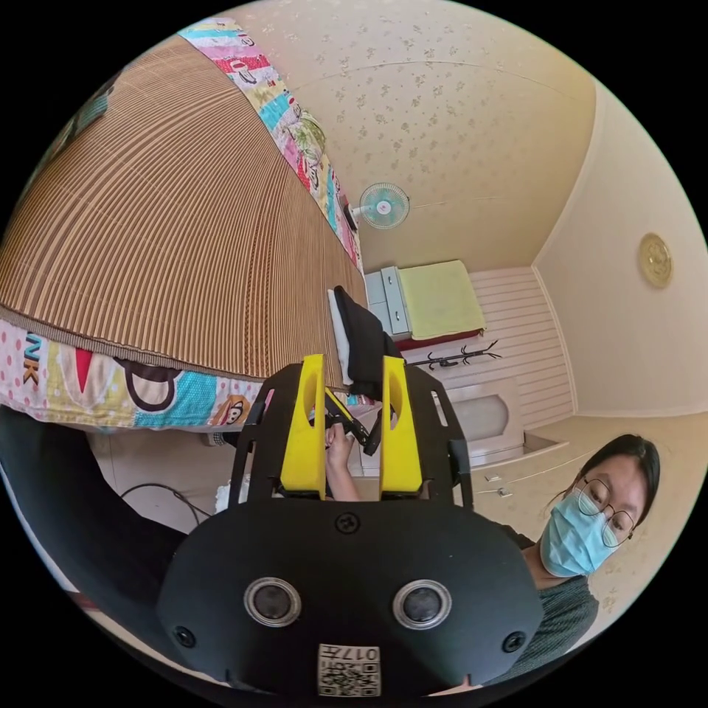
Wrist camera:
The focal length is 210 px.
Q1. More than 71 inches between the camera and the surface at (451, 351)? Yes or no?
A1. Yes

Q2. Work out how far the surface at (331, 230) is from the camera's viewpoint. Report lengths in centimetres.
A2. That's 101.2 centimetres.

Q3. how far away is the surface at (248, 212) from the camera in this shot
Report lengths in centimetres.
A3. Looks like 39.7 centimetres.

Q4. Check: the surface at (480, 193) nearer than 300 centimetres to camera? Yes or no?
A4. Yes

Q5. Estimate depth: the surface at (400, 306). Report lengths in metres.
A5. The surface at (400, 306) sits about 2.393 metres away.

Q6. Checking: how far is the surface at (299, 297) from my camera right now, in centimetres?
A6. It's about 60.8 centimetres away.

